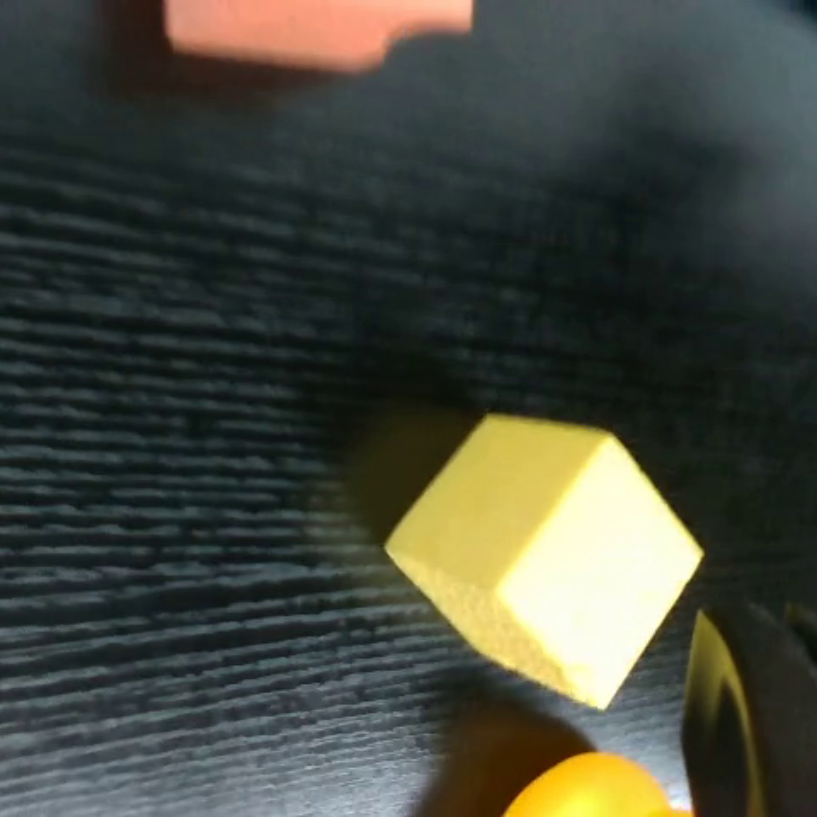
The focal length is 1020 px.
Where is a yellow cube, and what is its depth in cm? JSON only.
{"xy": [547, 548], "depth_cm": 17.6}
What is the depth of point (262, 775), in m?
0.19
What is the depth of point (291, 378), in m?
0.19
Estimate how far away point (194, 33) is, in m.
0.17
